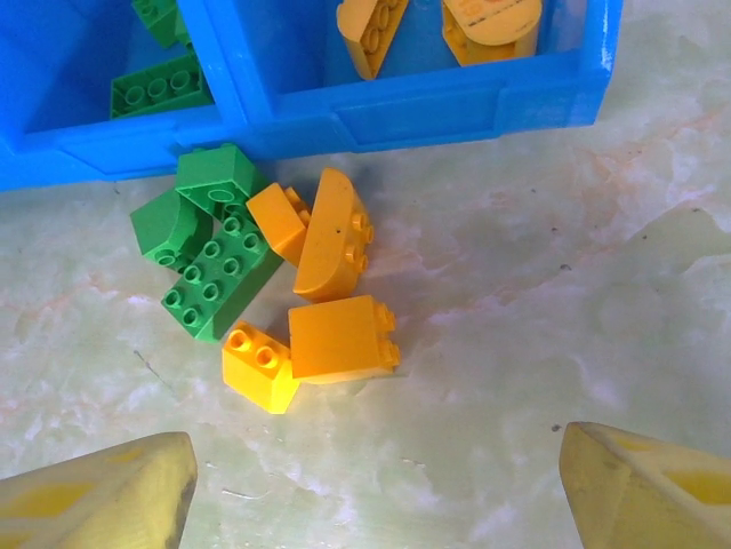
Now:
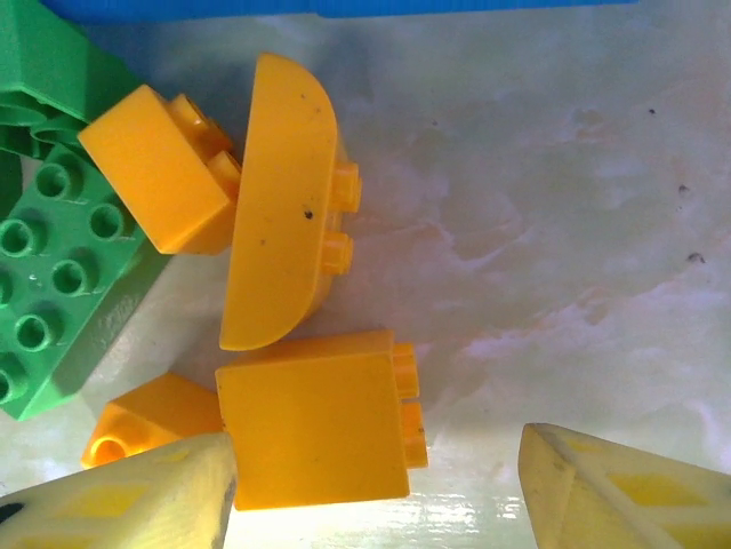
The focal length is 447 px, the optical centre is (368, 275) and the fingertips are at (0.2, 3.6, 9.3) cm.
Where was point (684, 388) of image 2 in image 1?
[564, 344]
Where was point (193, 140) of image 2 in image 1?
[293, 203]
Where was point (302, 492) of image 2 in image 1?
[326, 364]
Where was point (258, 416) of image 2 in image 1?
[307, 327]
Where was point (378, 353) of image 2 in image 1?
[366, 296]
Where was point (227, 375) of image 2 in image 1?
[294, 311]
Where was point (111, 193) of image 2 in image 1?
[254, 229]
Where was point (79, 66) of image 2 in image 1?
[250, 175]
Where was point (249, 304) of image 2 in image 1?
[308, 271]
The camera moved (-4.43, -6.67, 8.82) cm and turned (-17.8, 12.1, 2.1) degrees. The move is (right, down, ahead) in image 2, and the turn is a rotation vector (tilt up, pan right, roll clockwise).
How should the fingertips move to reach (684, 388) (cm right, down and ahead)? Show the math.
Match in image 1: (564, 344)
Lens distortion: small
Without the rotation = (564, 344) rotated by (17.8, -12.1, -2.1) degrees = (459, 198)
Disparity in x = 459 - 684 = -225 px
Pixels from centre = 459 - 368 = 91 px
Depth = (focal length × move right - pixels from centre × move ahead) / disparity = (447 × (-4.43) - 91 × 8.82) / (-225) = (-1980.21 - 802.62) / (-225) = -2782.83 / (-225) = 12.4 cm
Right of the camera = (x - centre x) × depth / focal length = (684 - 368) × 12.4 / 447 = 8.8 cm
Down from the camera = (y - centre y) × depth / focal length = (388 - 275) × 12.4 / 447 = 3.1 cm
Offset = (right, down, depth) - fingertips = (8.8, 3.1, 12.4) - (0.2, 3.6, 9.3) = (8.6, -0.5, 3.1) cm
If I closed now, would that point be between the fingertips? no
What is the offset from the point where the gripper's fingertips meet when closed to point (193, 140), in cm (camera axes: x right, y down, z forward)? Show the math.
Match in image 1: (293, 203)
Lens distortion: small
Without the rotation = (293, 203) rotated by (17.8, -12.1, -2.1) degrees = (169, 42)
Disparity in y = 42 - 140 = -98 px
Pixels from centre = 42 - 275 = -233 px
Depth = (focal length × move down - pixels from centre × move ahead) / disparity = (447 × (-6.67) - (-233) × 8.82) / (-98) = (-2981.49 - (-2055.06)) / (-98) = -926.43 / (-98) = 9.5 cm
Right of the camera = (x - centre x) × depth / focal length = (193 - 368) × 9.5 / 447 = -3.7 cm
Down from the camera = (y - centre y) × depth / focal length = (140 - 275) × 9.5 / 447 = -2.9 cm
Offset = (right, down, depth) - fingertips = (-3.7, -2.9, 9.5) - (0.2, 3.6, 9.3) = (-3.9, -6.5, 0.2) cm
If I closed now, would that point be between the fingertips? no
